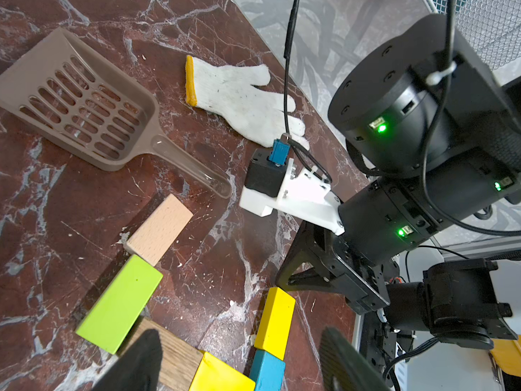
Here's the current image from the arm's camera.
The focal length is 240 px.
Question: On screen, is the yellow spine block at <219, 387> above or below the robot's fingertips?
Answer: Below

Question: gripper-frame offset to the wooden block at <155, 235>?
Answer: Left by 2.9 inches, down by 1.1 inches and forward by 4.4 inches

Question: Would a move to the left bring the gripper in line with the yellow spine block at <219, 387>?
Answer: Yes

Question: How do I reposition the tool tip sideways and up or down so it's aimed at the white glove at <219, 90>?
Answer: Left by 1.1 inches and up by 2.8 inches

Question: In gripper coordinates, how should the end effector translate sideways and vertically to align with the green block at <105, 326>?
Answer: Left by 3.7 inches and down by 2.3 inches

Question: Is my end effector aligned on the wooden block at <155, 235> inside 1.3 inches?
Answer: No

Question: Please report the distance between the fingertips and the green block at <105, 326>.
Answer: 4.9 inches

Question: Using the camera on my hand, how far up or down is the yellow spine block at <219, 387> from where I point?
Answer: Down by 5.1 inches

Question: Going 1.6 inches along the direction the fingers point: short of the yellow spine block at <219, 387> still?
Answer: Yes

